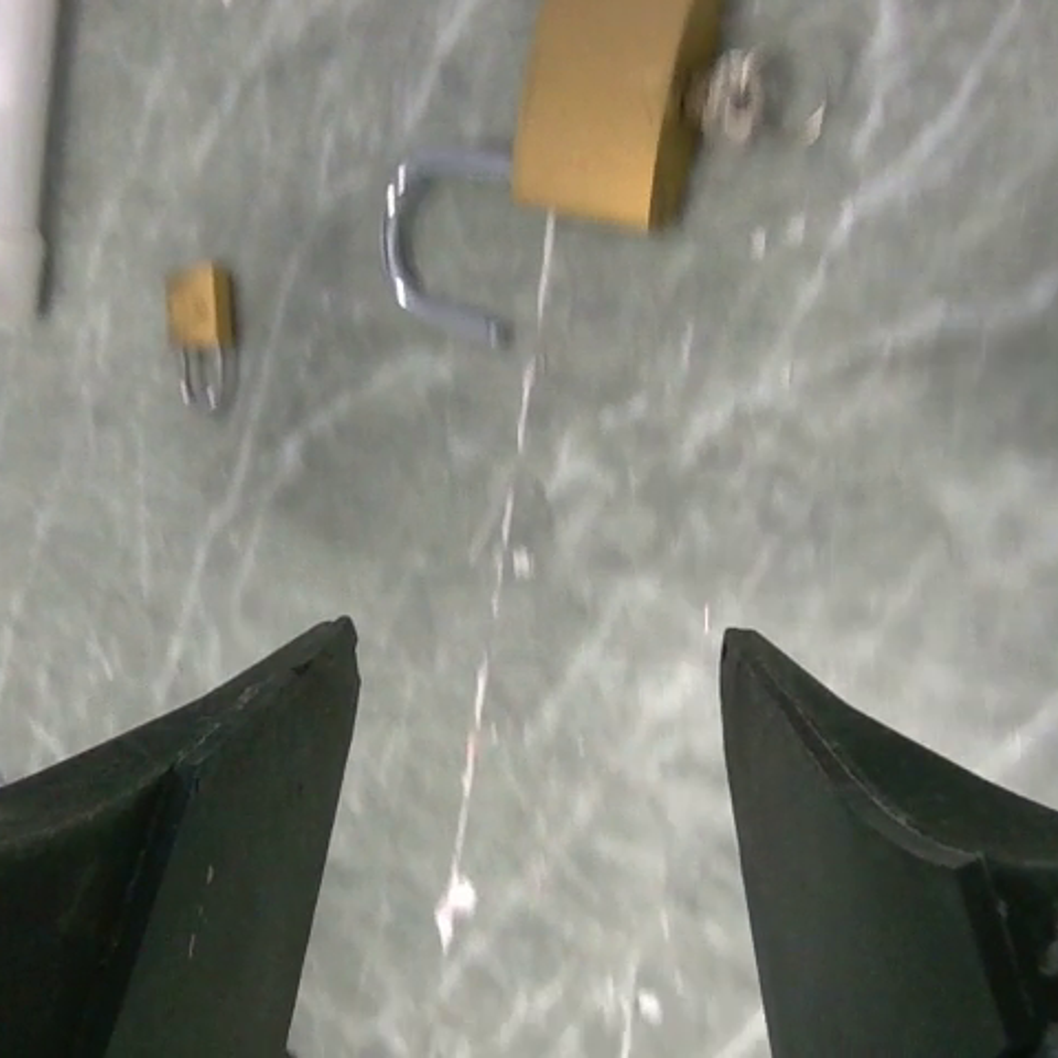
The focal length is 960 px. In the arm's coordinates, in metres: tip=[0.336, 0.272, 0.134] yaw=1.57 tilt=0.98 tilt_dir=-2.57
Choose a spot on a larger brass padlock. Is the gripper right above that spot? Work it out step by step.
Larger brass padlock: at (609, 137)
Where the gripper would land: (845, 564)
Offset right in the picture ≈ -0.059 m
Offset up in the picture ≈ 0.111 m
Picture right, in the arm's axes = (cos(yaw), sin(yaw)) = (cos(1.57), sin(1.57)) = (0.001, 1.000)
Picture up, in the arm's axes = (-sin(yaw), cos(yaw)) = (-1.000, 0.001)
Move = offset right * picture right + offset up * picture up = -0.059 * (0.001, 1.000) + 0.111 * (-1.000, 0.001) = (-0.111, -0.059) m
Target = tip + move = (0.336, 0.272) + (-0.111, -0.059) = (0.225, 0.213) m
Distance to move = sqrt((-0.111)^2 + (-0.059)^2) = 0.126 m
Lined up (within 0.02 m)? 0.126 >= 0.02, so no
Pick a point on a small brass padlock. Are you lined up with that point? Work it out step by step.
Small brass padlock: at (199, 292)
Where the gripper would land: (845, 564)
Offset right in the picture ≈ -0.263 m
Offset up in the picture ≈ 0.089 m
Picture right, in the arm's axes = (cos(yaw), sin(yaw)) = (cos(1.57), sin(1.57)) = (0.001, 1.000)
Picture up, in the arm's axes = (-sin(yaw), cos(yaw)) = (-1.000, 0.001)
Move = offset right * picture right + offset up * picture up = -0.263 * (0.001, 1.000) + 0.089 * (-1.000, 0.001) = (-0.089, -0.263) m
Target = tip + move = (0.336, 0.272) + (-0.089, -0.263) = (0.247, 0.009) m
Distance to move = sqrt((-0.089)^2 + (-0.263)^2) = 0.278 m
Lined up (within 0.02 m)? 0.278 >= 0.02, so no
